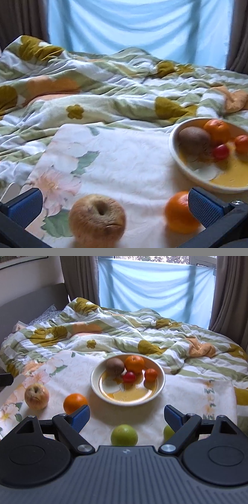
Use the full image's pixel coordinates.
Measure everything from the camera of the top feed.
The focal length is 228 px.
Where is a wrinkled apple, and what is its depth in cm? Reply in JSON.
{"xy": [97, 222], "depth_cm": 23.8}
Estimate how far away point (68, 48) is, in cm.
158.9
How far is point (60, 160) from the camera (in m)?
0.40
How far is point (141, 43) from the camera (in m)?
1.49
